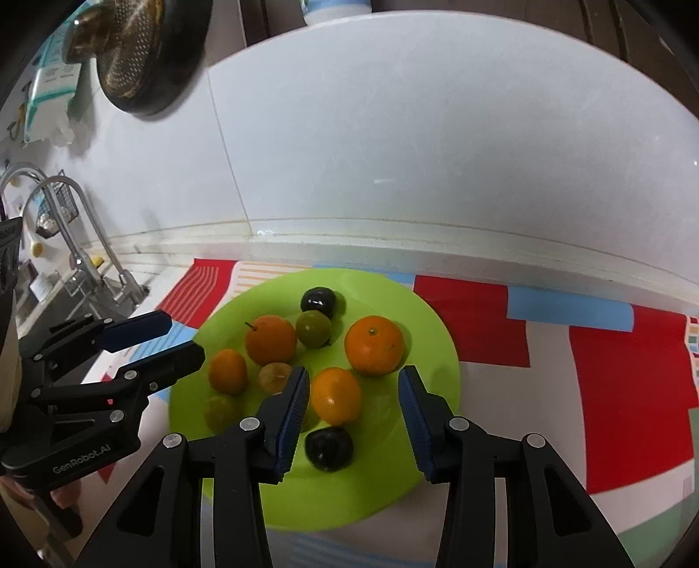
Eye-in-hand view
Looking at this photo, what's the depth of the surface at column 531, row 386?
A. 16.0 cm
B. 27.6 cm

A

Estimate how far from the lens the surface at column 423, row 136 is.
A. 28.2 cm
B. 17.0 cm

B

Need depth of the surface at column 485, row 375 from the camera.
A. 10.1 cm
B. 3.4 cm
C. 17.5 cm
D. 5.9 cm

C

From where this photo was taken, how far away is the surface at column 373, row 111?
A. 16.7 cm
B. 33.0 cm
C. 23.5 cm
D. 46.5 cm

A

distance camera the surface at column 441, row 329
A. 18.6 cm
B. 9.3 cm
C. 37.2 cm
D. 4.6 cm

A

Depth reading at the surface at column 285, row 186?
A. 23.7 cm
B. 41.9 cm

A

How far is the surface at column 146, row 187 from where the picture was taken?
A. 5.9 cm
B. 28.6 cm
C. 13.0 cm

B

